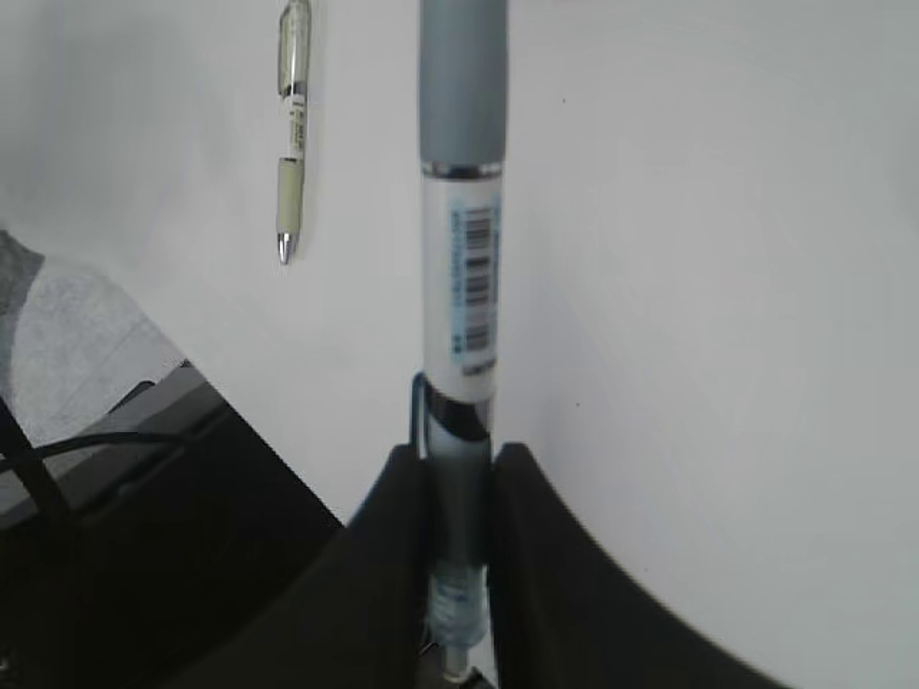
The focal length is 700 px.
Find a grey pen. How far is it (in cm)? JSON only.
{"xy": [464, 32], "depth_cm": 8.3}
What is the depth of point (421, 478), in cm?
10.1
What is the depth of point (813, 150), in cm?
35.0
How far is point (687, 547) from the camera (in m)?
0.36
